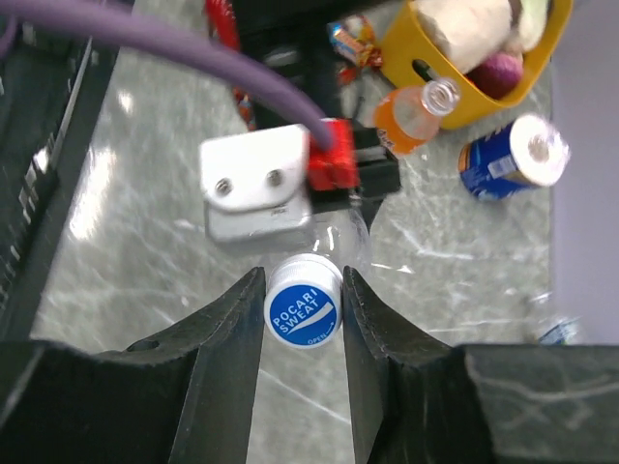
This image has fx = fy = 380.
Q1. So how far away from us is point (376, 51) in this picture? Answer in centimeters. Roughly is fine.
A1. 54

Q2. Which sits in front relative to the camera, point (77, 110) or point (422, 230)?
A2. point (77, 110)

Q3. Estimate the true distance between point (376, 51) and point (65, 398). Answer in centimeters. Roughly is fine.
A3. 58

